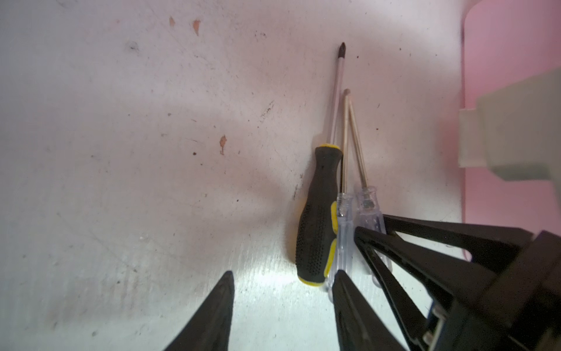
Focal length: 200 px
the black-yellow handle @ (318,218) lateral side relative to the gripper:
right
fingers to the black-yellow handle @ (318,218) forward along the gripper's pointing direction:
3.4 centimetres
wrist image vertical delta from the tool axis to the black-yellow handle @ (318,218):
1.0 centimetres up
